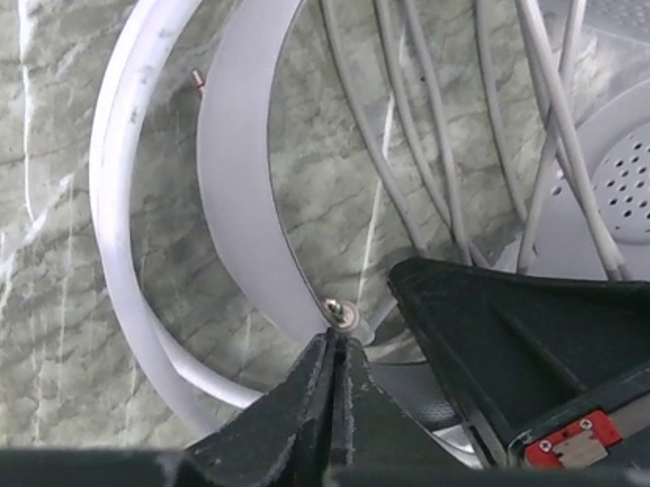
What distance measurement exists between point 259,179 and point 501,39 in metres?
0.126

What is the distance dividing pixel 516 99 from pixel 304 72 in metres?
0.091

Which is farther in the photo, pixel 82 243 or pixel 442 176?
pixel 442 176

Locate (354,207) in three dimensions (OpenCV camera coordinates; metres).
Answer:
(0.010, -0.012, 0.204)

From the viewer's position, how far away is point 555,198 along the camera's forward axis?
24.0cm

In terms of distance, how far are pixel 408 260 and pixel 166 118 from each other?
0.282 ft

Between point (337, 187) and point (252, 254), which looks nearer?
point (252, 254)

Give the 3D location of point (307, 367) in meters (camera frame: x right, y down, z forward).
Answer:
(-0.003, 0.024, 0.121)

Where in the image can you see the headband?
(241,130)

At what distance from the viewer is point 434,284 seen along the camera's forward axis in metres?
0.190

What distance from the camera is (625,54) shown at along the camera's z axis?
25.8 centimetres

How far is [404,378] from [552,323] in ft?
0.173

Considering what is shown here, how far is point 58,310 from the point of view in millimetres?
163

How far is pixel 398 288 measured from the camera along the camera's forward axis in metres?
0.196

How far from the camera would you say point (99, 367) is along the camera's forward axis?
6.77 inches

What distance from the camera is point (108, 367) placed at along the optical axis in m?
0.173

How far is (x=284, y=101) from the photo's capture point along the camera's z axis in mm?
183

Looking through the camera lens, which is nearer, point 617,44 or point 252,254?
point 252,254
